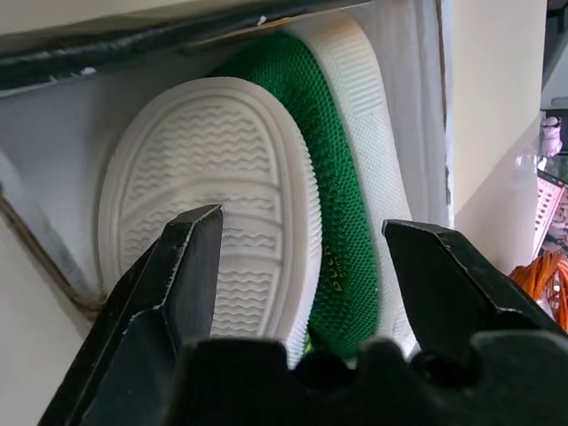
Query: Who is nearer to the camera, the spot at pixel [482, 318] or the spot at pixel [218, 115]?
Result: spot at pixel [482, 318]
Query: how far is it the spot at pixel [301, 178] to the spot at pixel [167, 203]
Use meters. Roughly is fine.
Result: 0.04
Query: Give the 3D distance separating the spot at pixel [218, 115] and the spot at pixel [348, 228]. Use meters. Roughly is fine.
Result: 0.05
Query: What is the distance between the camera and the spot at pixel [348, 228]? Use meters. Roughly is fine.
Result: 0.11
